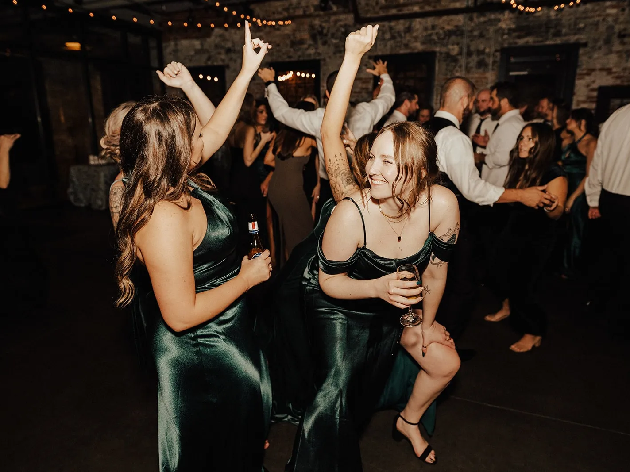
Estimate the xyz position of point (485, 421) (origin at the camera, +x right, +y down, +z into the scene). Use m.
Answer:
(0.84, 0.92, 2.14)

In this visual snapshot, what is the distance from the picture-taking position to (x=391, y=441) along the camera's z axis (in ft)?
6.69

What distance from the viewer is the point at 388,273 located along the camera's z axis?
58.0 inches

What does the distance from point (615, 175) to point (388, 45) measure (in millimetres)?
5661

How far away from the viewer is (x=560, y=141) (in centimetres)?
446

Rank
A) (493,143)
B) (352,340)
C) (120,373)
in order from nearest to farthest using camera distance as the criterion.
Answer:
(352,340) → (120,373) → (493,143)

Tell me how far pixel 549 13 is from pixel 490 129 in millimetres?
3111

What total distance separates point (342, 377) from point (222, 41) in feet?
29.6

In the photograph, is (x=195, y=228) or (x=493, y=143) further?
(x=493, y=143)

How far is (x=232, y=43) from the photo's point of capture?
8.95 meters

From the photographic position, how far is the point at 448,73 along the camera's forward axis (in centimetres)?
739

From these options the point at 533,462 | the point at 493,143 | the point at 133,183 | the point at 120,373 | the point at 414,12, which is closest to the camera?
the point at 133,183

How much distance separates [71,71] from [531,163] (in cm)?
856

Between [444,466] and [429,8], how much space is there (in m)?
7.41

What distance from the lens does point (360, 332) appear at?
1.56m

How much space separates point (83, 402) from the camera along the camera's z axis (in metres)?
2.29

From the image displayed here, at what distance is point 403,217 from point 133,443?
1.66 m

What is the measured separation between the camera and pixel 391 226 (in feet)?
4.77

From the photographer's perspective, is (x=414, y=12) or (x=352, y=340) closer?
(x=352, y=340)

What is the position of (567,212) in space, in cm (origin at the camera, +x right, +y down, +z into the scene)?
(239, -22, 410)

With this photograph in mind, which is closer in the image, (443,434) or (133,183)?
(133,183)

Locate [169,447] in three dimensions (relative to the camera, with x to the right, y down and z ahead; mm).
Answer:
(-479, 694, 1390)

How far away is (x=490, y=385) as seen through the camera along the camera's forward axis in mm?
2426
